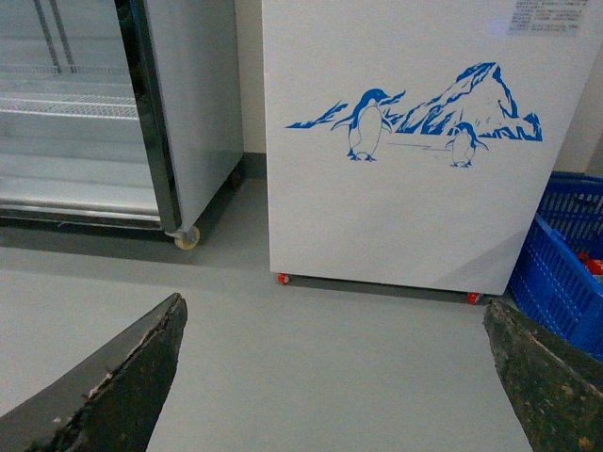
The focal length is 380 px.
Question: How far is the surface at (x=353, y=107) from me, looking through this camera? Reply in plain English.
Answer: Depth: 64.2 cm.

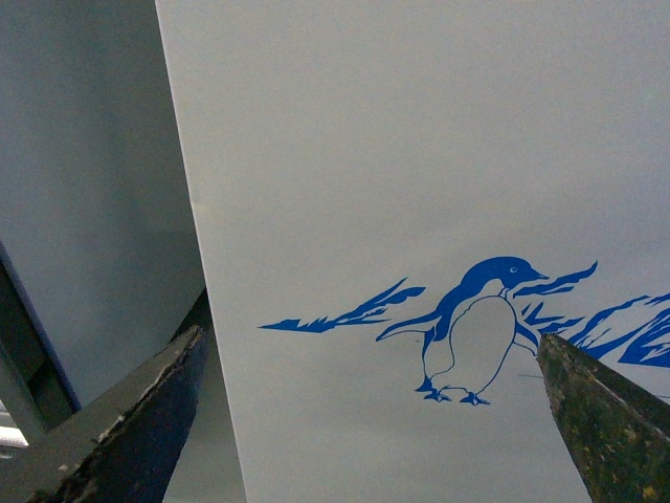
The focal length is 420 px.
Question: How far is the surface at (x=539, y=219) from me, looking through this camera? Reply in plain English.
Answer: Depth: 23.0 cm.

